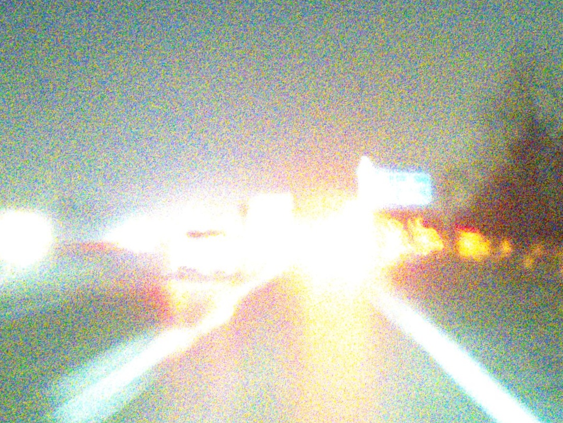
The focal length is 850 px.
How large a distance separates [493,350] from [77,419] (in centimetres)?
629

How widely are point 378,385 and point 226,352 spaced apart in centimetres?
280

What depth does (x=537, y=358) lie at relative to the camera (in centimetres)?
1063

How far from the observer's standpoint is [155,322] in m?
14.6

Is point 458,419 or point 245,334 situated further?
point 245,334

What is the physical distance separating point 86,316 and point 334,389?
8.10 metres

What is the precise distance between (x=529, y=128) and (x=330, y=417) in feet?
132

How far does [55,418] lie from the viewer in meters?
7.23

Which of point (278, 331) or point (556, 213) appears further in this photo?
point (556, 213)

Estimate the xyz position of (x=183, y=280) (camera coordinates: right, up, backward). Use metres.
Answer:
(-3.05, -2.06, -26.88)

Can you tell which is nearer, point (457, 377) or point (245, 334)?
point (457, 377)

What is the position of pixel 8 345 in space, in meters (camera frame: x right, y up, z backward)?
(-3.63, -1.70, -11.63)

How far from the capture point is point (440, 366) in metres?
9.99

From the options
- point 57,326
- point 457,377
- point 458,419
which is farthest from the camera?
point 57,326

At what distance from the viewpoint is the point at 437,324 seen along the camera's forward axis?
574 inches

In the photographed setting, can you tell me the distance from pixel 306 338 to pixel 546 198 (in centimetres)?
3421

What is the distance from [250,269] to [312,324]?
12.4 metres

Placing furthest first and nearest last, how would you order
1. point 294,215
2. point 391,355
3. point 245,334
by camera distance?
point 294,215
point 245,334
point 391,355

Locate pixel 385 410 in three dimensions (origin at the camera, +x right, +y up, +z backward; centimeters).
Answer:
(93, -168, -749)

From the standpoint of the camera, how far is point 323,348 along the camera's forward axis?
11.6 meters

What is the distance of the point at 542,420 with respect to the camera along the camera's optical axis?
6.94 meters

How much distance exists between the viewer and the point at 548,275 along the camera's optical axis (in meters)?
25.9

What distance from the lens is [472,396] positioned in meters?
7.99
